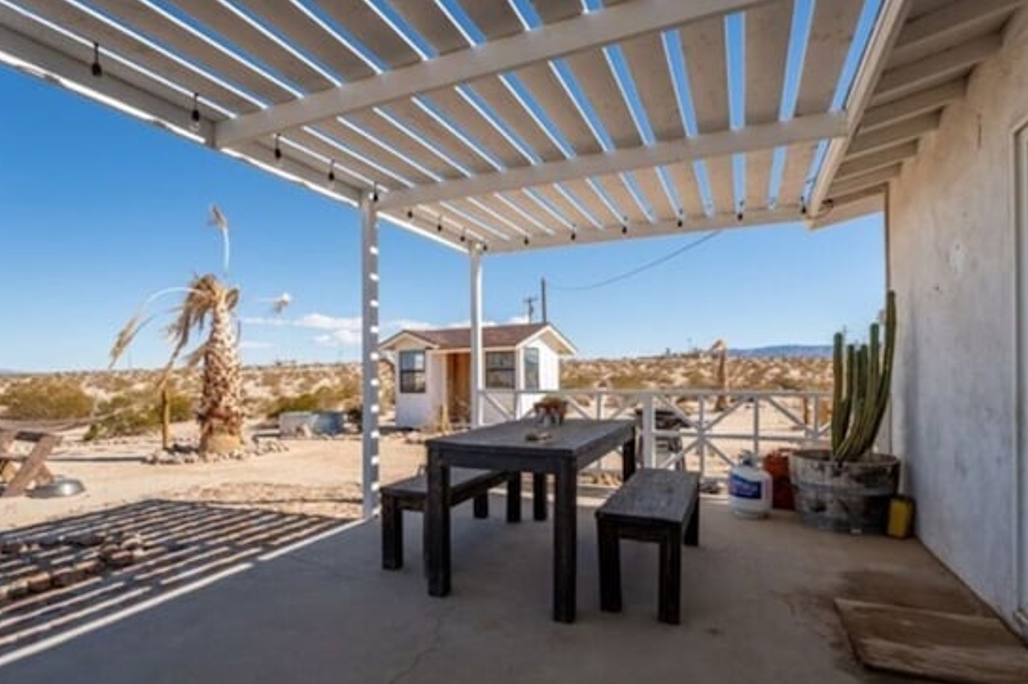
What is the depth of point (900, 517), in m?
3.807
